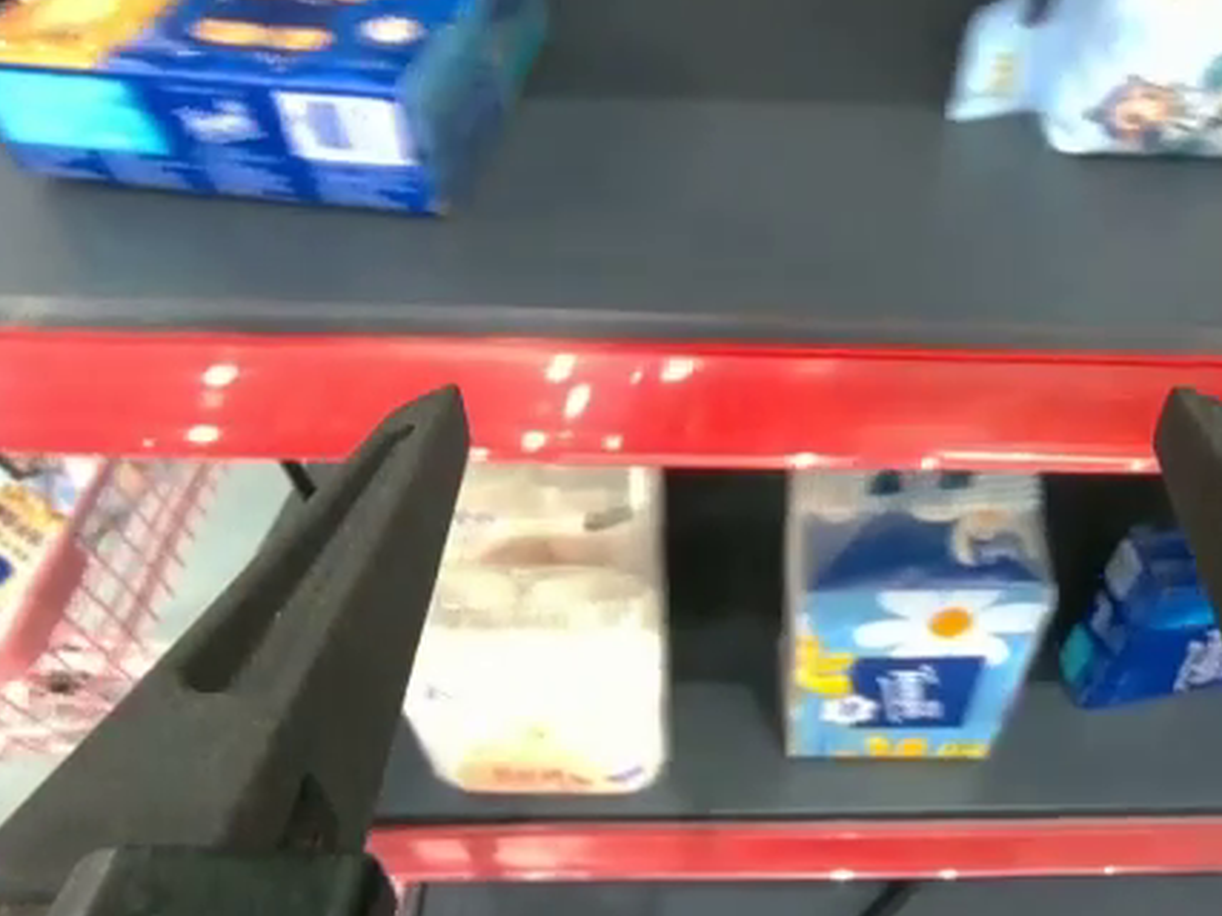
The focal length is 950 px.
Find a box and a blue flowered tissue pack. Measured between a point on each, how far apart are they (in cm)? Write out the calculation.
Box: pixel (264, 67), depth ≈ 30.7 cm
Blue flowered tissue pack: pixel (920, 556), depth ≈ 51.0 cm
Gap across the image ≈ 31.0 cm
Depth gap = 51.0 − 30.7 = 20.3 cm
Straight-line distance = √(gap across the image² + depth gap²) = √(31.0² + 20.3²) = 37.1 cm
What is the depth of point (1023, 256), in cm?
33.2
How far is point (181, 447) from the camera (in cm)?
29.7
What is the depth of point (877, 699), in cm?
57.7
